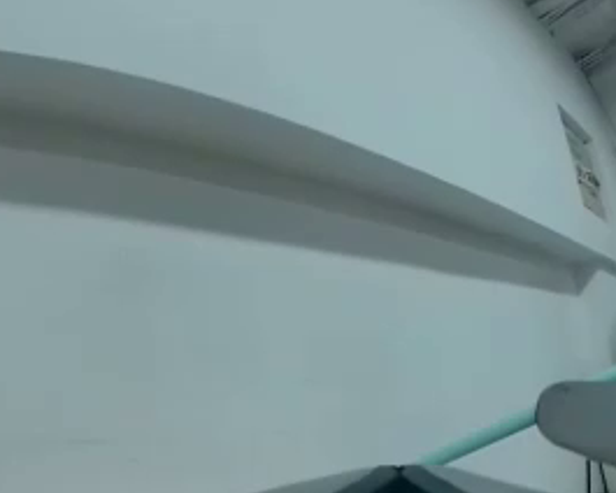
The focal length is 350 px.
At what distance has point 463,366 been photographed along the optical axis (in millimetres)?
784

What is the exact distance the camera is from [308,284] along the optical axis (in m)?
0.667

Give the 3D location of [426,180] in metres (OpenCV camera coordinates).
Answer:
(0.248, -0.146, 0.717)

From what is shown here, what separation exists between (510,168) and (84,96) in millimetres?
982

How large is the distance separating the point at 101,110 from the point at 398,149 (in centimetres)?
52.8

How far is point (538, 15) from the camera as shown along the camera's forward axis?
5.471 ft

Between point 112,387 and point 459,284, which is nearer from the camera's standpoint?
point 112,387

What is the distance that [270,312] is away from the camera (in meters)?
0.617

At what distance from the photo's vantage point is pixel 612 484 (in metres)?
0.884

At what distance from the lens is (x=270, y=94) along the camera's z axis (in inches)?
22.26

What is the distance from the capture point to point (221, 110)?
0.550 metres

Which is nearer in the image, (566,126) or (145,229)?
(145,229)

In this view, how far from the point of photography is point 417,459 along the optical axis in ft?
2.112

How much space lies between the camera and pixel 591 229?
1.102 metres

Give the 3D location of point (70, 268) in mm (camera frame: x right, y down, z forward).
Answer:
(-358, 26, 500)

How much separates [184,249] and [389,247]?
0.436m

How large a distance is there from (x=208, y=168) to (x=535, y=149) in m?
1.028

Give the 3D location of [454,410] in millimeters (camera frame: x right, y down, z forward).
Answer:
(342, 395, 731)

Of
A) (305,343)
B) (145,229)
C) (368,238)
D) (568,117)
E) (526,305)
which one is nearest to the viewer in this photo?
(145,229)

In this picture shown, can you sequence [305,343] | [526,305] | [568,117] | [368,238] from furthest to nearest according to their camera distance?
[568,117] → [526,305] → [368,238] → [305,343]

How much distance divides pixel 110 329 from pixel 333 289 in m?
0.395

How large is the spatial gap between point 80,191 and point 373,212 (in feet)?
1.874

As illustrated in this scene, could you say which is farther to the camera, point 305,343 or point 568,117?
point 568,117
